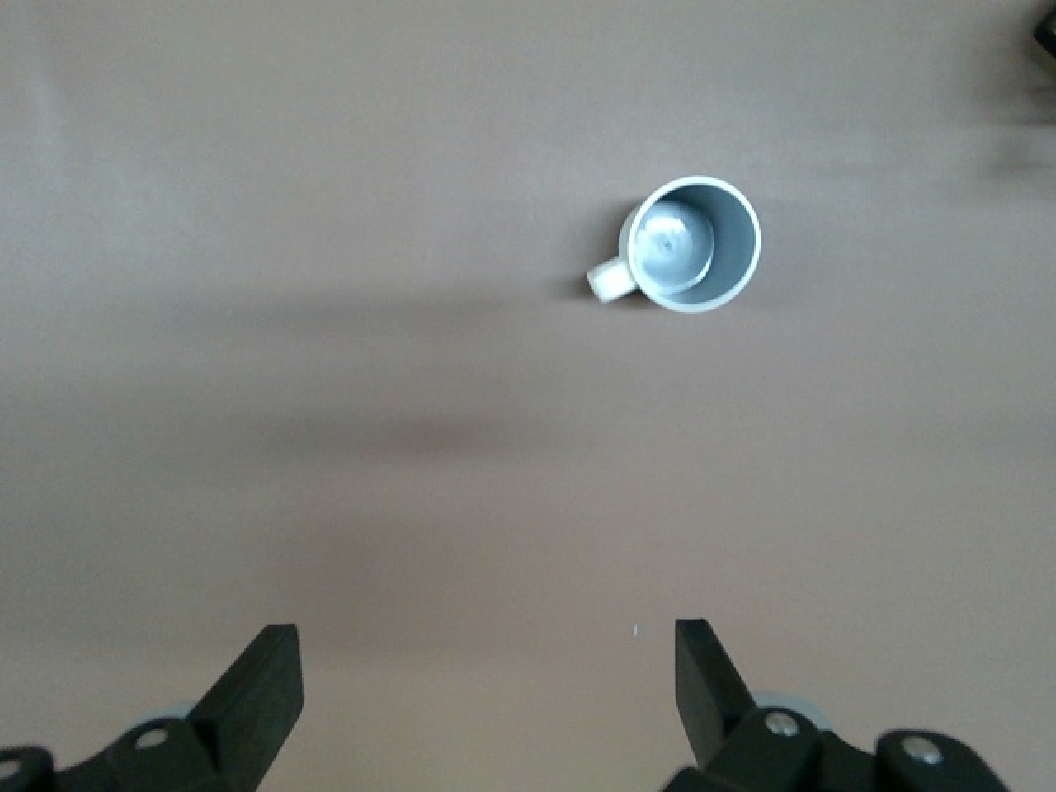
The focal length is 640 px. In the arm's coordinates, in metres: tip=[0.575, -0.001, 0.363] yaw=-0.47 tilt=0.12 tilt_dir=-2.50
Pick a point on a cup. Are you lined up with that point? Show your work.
Cup: at (690, 243)
Going straight down, the gripper lands at: (537, 375)
Offset right in the picture: about 0.118 m
Offset up in the picture: about 0.101 m
Picture right, in the arm's axes = (cos(yaw), sin(yaw)) = (cos(-0.47), sin(-0.47)) = (0.892, -0.453)
Picture up, in the arm's axes = (-sin(yaw), cos(yaw)) = (0.453, 0.892)
Move = offset right * picture right + offset up * picture up = 0.118 * (0.892, -0.453) + 0.101 * (0.453, 0.892) = (0.151, 0.037) m
Goal = tip + move = (0.575, -0.001) + (0.151, 0.037) = (0.726, 0.036) m
Length of the move = sqrt(0.151^2 + 0.037^2) = 0.155 m
Lined up (within 0.02 m)? 0.155 >= 0.02, so no
